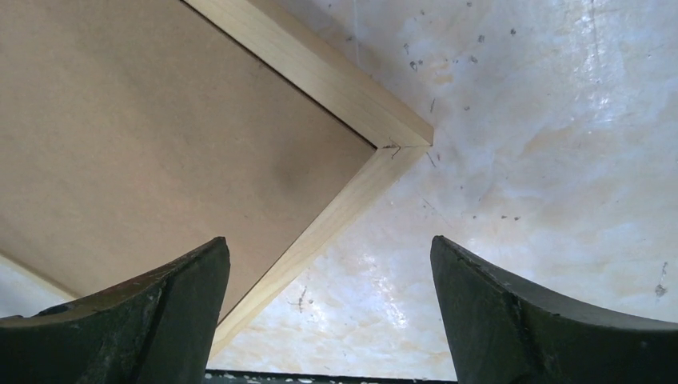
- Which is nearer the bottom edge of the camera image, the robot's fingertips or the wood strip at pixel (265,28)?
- the robot's fingertips
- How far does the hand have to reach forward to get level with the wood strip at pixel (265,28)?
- 2.1 inches
